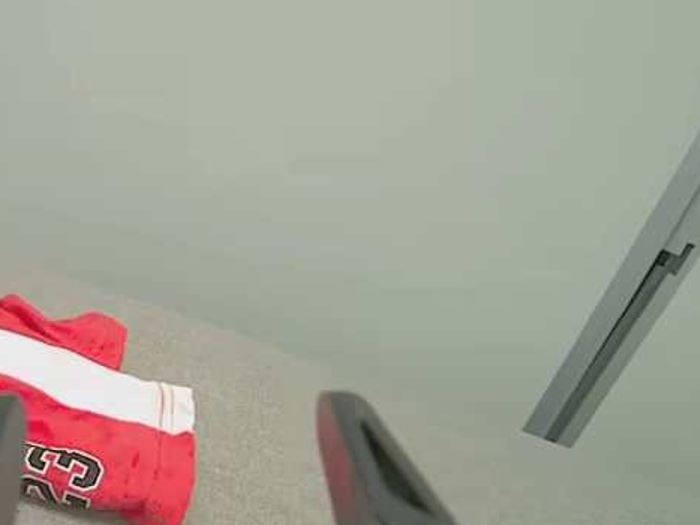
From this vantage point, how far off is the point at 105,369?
Approximately 35.9 cm.
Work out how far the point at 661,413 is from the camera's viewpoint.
Approximately 89.5 cm.
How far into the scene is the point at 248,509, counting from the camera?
Approximately 32.4 cm.
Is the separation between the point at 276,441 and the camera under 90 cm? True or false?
True.
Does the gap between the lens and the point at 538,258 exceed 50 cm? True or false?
True.
